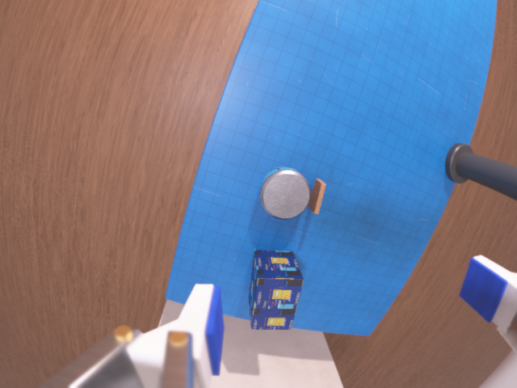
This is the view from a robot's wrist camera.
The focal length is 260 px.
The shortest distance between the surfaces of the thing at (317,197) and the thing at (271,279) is 95 mm.
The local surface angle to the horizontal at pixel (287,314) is 0°.
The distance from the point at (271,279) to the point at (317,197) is 155 mm.
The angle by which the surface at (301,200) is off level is 0°.
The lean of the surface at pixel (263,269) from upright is 0°.
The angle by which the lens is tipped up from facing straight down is 18°.
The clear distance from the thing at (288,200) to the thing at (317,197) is 10 mm.
